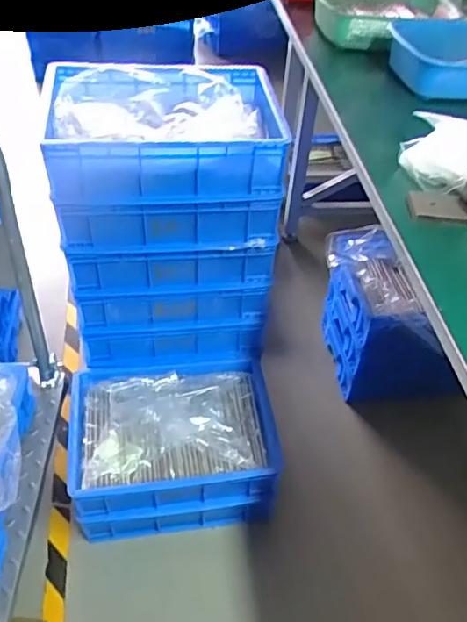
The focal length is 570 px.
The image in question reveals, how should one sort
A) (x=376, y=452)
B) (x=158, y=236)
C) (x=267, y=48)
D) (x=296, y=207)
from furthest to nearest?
(x=296, y=207) → (x=267, y=48) → (x=376, y=452) → (x=158, y=236)

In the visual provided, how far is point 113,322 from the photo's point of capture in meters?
1.177

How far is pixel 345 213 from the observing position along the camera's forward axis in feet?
6.045

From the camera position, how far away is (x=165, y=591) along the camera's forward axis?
1.084 metres

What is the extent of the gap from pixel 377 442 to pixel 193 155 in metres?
0.822

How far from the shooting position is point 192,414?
3.844ft

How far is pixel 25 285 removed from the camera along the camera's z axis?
1115mm

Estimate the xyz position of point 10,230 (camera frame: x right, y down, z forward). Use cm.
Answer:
(-39.8, -14.3, 105.2)

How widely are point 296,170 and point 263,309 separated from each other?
0.676 metres

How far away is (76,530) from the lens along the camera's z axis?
1.172m

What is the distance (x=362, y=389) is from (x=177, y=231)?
25.07 inches

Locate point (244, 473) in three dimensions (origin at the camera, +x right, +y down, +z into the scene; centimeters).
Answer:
(2.2, 32.2, 110.9)

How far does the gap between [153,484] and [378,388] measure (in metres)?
0.579

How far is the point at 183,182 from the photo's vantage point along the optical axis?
3.187 feet

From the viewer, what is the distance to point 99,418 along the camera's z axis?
1.175 metres

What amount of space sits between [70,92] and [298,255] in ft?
3.270

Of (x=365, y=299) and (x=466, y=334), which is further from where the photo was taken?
(x=365, y=299)

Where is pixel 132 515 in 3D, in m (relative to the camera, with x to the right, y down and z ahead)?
(-0.198, 0.404, 1.107)

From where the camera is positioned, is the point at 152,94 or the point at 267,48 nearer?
the point at 152,94

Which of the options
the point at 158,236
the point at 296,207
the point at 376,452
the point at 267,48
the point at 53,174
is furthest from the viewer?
the point at 296,207

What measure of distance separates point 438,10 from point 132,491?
1177 mm

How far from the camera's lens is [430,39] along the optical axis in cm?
109.5

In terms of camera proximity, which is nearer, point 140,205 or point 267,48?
point 140,205
